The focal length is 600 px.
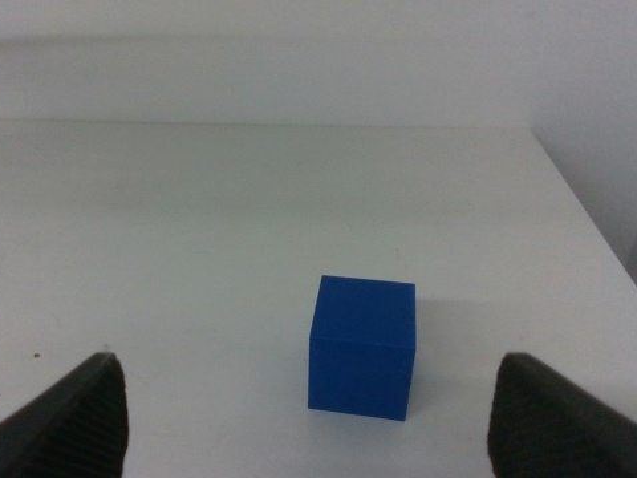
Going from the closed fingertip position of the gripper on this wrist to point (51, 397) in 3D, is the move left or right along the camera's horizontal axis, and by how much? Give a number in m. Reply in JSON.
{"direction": "left", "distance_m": 0.040}

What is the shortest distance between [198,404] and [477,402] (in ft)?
0.482

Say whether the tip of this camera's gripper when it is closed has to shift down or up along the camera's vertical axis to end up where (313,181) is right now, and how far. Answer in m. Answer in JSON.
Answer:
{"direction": "up", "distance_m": 0.082}

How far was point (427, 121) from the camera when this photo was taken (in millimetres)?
634

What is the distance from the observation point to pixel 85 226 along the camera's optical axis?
45.0 centimetres

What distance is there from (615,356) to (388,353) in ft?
0.520

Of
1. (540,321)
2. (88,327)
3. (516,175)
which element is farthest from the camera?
(516,175)

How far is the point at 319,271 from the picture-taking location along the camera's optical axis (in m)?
0.417

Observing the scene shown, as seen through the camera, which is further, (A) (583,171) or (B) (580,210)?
(A) (583,171)

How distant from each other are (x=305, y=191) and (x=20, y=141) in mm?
293

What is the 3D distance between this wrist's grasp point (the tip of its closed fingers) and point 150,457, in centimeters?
19.8

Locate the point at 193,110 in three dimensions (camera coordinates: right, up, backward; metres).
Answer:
(-0.133, 0.135, -0.628)

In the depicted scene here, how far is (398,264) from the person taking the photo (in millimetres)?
429

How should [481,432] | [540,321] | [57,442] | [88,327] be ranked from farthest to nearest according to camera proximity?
[540,321]
[88,327]
[481,432]
[57,442]

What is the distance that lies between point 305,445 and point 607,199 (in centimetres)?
51.9

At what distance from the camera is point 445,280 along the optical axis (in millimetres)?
415

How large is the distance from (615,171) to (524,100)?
13.3cm

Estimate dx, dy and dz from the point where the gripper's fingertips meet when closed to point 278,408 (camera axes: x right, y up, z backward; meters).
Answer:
(-0.020, -0.057, -0.196)

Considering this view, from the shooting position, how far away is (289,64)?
0.600 m

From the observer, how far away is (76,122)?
0.617 m

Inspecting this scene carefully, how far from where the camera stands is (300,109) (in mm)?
627

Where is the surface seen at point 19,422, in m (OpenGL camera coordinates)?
(-0.043, -0.026, -0.084)

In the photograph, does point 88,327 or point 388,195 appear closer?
point 88,327

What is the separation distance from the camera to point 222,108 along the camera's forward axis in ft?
2.054

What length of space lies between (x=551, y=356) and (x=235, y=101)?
1.327 feet

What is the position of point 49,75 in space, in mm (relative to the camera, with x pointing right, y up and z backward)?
(-277, 169, -606)

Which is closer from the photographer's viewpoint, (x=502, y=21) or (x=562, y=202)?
(x=562, y=202)
